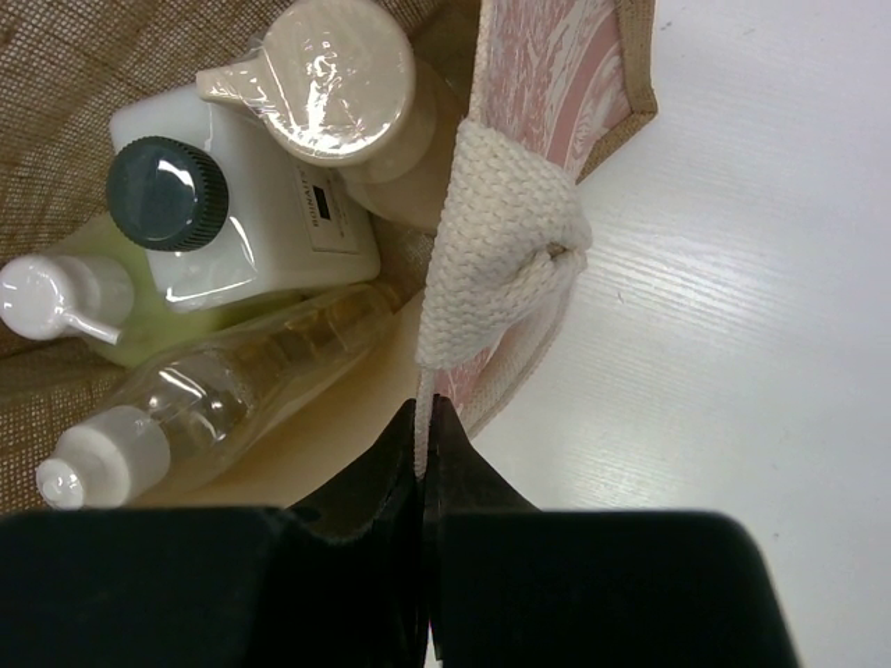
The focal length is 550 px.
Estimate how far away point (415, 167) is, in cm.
17.8
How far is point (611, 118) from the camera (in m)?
0.29
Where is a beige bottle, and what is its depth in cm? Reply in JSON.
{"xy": [336, 82], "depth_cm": 14.5}
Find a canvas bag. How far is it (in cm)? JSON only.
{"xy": [116, 54], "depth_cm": 20.2}
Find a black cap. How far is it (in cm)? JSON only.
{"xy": [164, 187], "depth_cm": 16.0}
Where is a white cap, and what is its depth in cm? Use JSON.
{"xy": [113, 455], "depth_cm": 16.7}
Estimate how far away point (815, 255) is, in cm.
30.7
